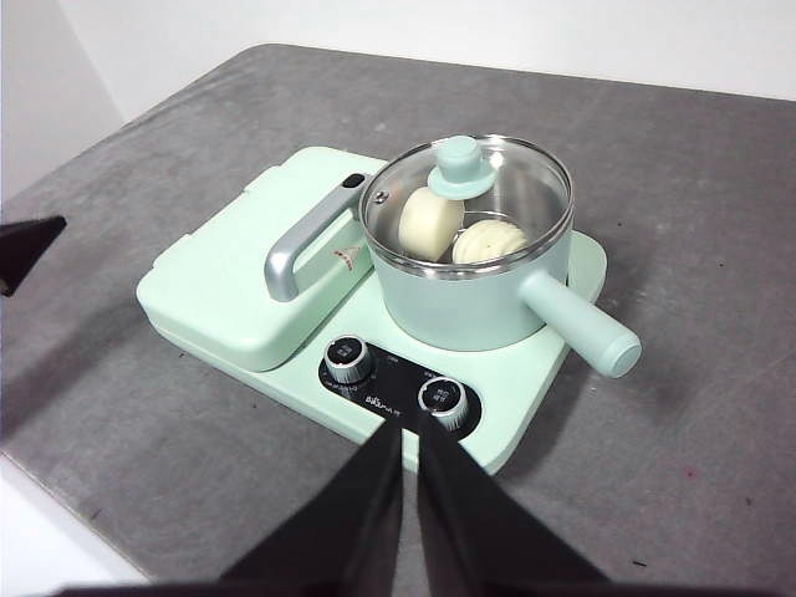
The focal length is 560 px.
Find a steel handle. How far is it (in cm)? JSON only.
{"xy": [305, 238], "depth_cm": 44.4}
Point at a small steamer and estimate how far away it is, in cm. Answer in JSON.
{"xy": [473, 266], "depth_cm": 36.4}
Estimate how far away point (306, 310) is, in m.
0.45
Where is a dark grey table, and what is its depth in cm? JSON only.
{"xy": [697, 473], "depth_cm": 38.8}
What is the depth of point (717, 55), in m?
0.69
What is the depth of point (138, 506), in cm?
43.9
